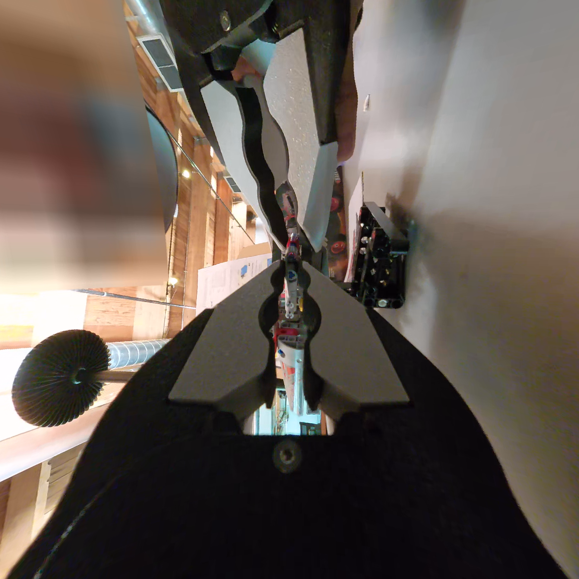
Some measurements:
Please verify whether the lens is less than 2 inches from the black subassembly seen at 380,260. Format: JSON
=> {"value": false}
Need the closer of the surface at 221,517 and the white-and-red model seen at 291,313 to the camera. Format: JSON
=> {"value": "surface at 221,517"}
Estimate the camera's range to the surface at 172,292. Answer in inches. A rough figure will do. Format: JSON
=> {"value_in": 173}
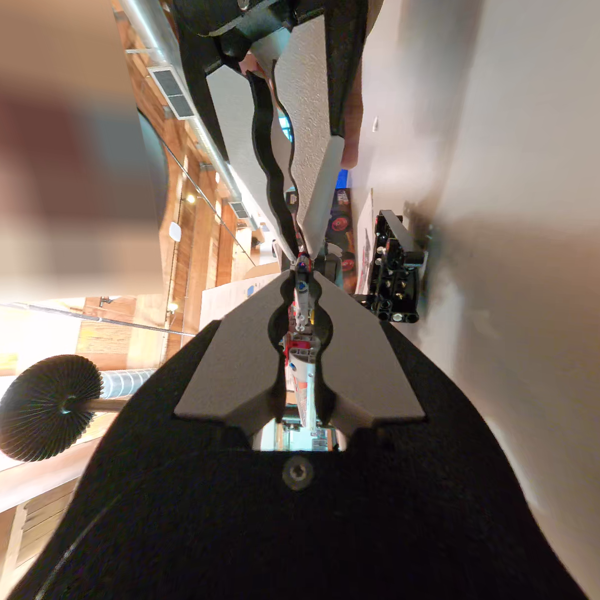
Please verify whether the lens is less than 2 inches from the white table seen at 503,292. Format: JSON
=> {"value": false}
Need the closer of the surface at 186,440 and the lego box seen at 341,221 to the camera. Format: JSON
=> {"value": "surface at 186,440"}
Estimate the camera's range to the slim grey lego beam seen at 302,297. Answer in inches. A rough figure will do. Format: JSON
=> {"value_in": 6}
